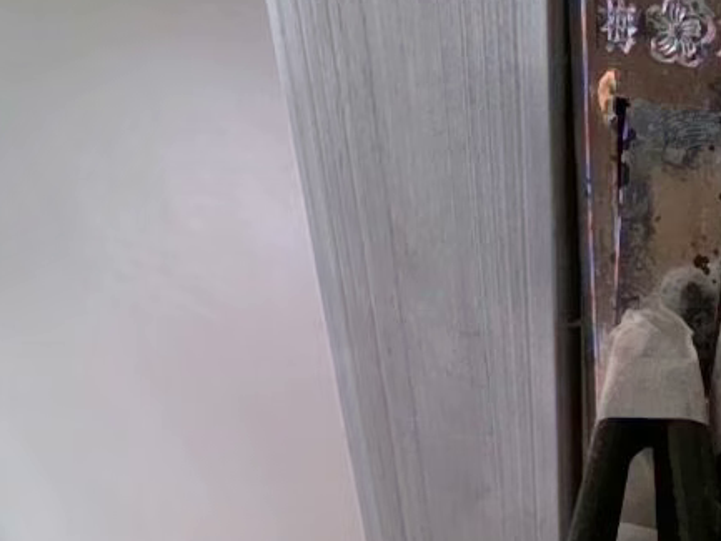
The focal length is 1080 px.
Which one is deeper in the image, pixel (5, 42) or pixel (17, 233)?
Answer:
Pixel (17, 233).
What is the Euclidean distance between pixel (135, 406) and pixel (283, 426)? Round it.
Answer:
11 cm.
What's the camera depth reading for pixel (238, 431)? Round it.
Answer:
55 cm.
